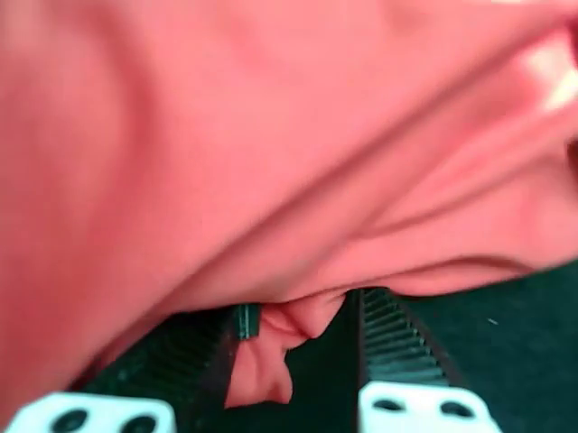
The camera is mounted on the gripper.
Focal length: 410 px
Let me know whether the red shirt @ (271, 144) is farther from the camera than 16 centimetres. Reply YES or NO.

NO

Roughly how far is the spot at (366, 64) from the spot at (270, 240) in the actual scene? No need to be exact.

5 centimetres

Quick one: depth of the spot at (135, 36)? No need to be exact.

10 centimetres

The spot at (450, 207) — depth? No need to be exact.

10 centimetres

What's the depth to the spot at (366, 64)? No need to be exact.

9 centimetres

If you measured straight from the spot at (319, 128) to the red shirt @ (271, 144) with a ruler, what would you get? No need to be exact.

1 centimetre

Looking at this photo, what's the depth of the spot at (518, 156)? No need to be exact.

10 centimetres

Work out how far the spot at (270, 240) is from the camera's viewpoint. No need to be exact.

10 centimetres

